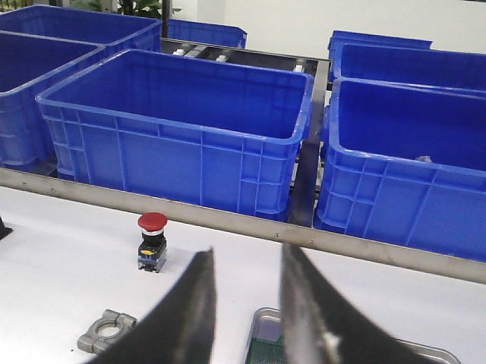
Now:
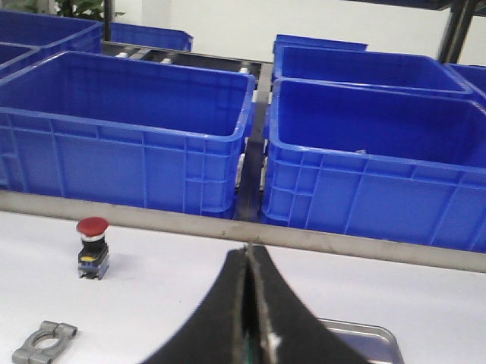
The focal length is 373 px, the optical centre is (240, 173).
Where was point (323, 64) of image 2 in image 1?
[384, 63]
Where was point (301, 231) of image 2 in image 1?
[359, 240]
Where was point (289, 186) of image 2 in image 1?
[348, 192]
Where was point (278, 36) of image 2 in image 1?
[335, 31]
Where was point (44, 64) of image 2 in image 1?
[109, 62]
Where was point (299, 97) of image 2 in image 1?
[360, 98]
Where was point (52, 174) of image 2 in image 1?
[115, 169]
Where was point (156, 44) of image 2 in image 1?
[211, 40]
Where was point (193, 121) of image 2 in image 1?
[248, 120]
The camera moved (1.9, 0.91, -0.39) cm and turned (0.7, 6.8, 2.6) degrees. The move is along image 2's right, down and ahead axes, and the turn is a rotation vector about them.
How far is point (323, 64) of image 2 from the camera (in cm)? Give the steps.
Match in image 1: (384, 63)
Lens distortion: small
Corrected for the turn = (384, 63) rotated by (-0.7, -6.8, -2.6) degrees = (330, 67)
Disparity in x = 330 - 323 = 7 px, too small to triangulate
Estimated depth ~ 105.3 cm
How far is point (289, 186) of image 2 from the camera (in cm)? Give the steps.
Match in image 1: (348, 192)
Lens distortion: small
Corrected for the turn = (348, 192) rotated by (-0.7, -6.8, -2.6) degrees = (302, 192)
Disparity in x = 302 - 289 = 13 px
Pixels from centre = 302 - 240 = 62 px
Depth = (focal length * move right - pixels from centre * move ahead) / disparity = (373 * 1.9 - 62 * (-0.39)) / 13 = (708.7 - (-24.18)) / 13 = 732.88 / 13 = 56.4 cm
